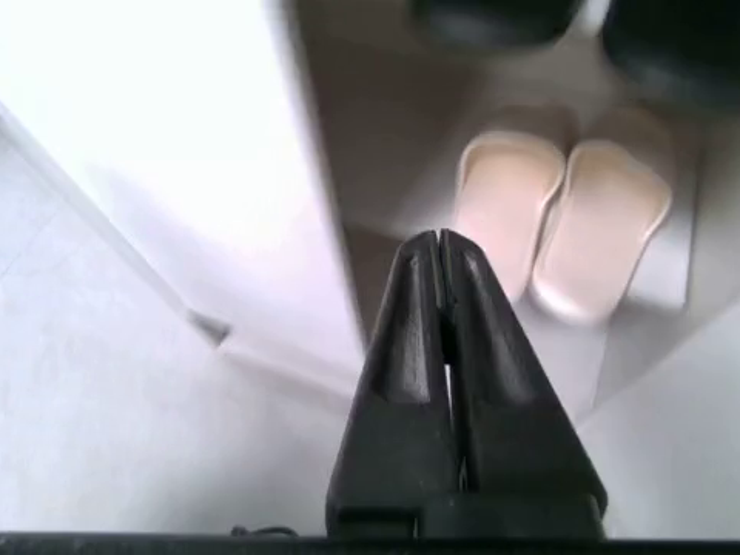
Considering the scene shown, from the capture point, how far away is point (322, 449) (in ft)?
2.253

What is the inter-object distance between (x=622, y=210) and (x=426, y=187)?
0.164 m

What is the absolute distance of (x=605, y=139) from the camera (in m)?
0.371

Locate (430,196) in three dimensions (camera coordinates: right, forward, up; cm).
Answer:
(5.3, 43.8, 7.1)

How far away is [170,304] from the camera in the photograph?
33.21 inches

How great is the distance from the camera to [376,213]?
441mm

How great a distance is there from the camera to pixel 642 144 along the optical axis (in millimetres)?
366

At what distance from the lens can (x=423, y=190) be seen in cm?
44.3

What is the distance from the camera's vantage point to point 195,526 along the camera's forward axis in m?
0.675

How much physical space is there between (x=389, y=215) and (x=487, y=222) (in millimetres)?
86

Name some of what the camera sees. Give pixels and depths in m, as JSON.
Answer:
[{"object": "beige slippers", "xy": [568, 195], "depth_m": 0.370}]

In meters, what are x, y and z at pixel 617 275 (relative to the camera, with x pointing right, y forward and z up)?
(0.177, 0.349, 0.002)

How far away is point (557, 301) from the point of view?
1.148 feet
